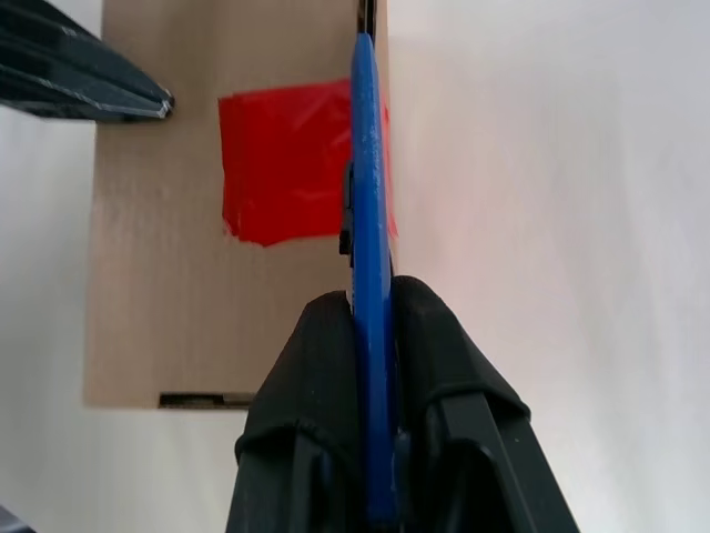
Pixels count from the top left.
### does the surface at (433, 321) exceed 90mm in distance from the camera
No

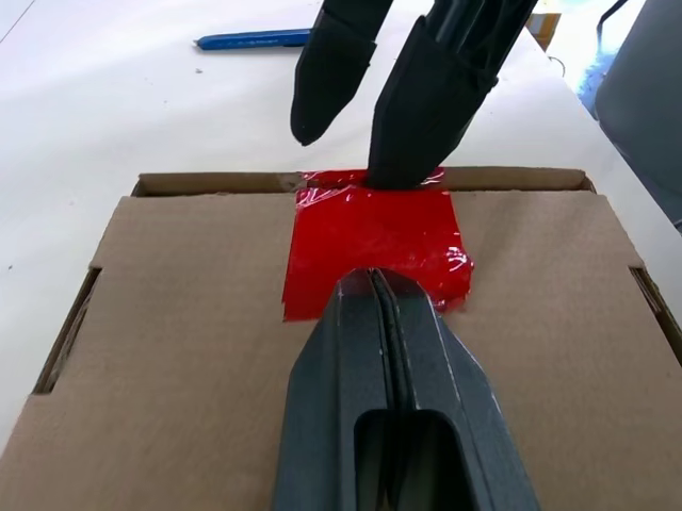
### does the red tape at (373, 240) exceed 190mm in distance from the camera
No

